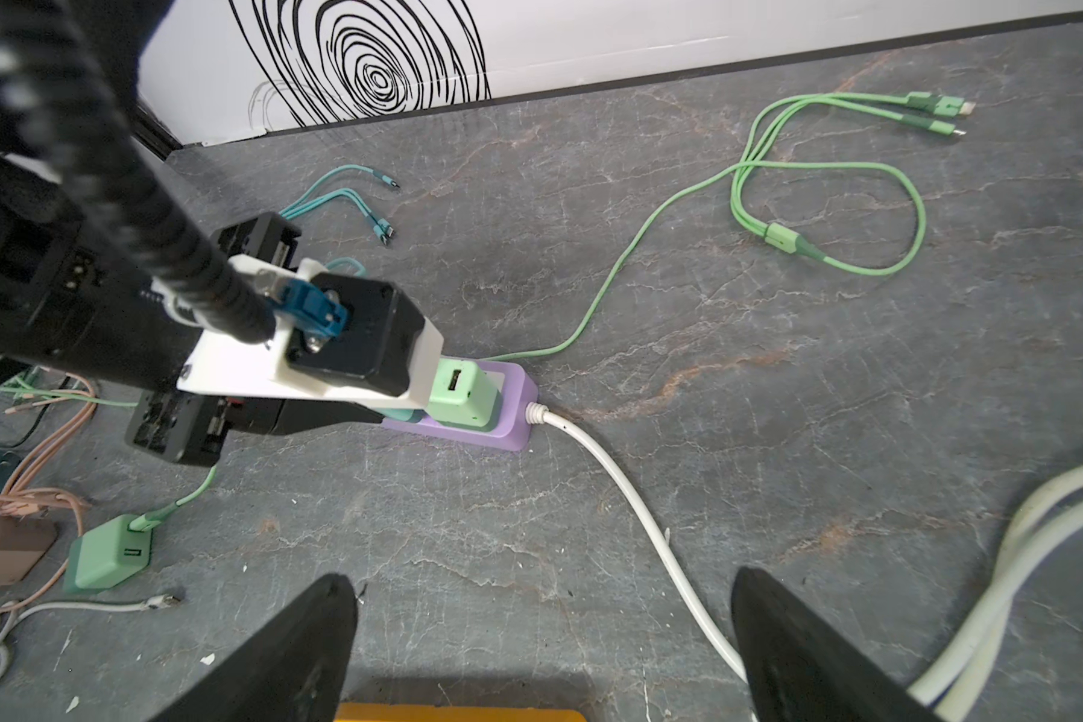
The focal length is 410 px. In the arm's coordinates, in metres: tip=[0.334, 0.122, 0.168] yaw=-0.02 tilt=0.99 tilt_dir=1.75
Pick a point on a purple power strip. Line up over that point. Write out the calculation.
Purple power strip: at (508, 435)
Spot straight below the gripper: (618, 589)
Error right in the image ≈ -0.057 m
Error up in the image ≈ 0.081 m
Image right, in the arm's axes = (cos(yaw), sin(yaw)) = (cos(-0.02), sin(-0.02)) = (1.000, -0.020)
Image up, in the arm's axes = (-sin(yaw), cos(yaw)) = (0.020, 1.000)
Move = error right × image right + error up × image up = -0.057 × (1.000, -0.020) + 0.081 × (0.020, 1.000) = (-0.055, 0.082) m
Target = tip + move = (0.334, 0.122) + (-0.055, 0.082) = (0.279, 0.204) m
Length of the move = √((-0.055)² + 0.082²) = 0.099 m
Lined up before the move (within 0.02 m)? 0.099 ≥ 0.02, so no
